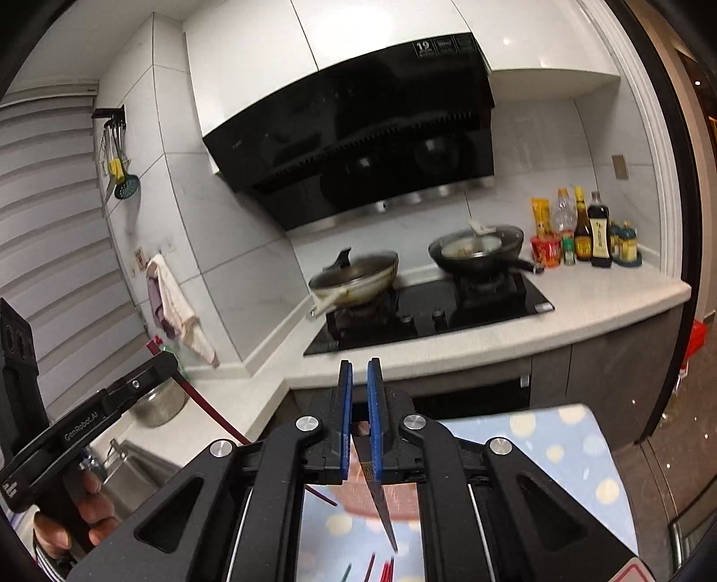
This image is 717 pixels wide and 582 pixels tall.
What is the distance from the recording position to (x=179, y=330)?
0.744 meters

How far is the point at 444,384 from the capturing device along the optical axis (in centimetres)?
66.7

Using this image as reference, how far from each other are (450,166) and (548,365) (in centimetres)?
72.3

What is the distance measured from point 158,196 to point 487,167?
110.8 cm

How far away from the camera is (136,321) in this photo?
838 mm

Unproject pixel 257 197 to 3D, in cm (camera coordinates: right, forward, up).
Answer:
(-40.1, 98.2, 40.5)

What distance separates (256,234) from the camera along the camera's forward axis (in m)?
0.993

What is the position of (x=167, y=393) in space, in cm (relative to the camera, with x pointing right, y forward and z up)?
(-59.4, 66.9, -28.5)

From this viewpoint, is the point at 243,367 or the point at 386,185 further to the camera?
the point at 386,185

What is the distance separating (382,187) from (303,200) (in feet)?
1.013

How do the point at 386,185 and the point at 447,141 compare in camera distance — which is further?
the point at 386,185

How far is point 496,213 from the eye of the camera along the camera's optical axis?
0.993 metres

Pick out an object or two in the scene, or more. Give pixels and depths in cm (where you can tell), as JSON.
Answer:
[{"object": "dark brown chopstick", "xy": [381, 506]}, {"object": "blue dotted cloth", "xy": [559, 447], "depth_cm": 33.8}, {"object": "pink holder", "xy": [358, 497], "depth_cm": 33.0}]

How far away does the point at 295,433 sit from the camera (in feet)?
0.236

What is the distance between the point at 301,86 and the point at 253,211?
0.536m

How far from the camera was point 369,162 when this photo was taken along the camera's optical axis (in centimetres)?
88.4

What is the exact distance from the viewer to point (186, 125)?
0.651m

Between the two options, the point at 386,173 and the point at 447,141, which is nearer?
the point at 447,141
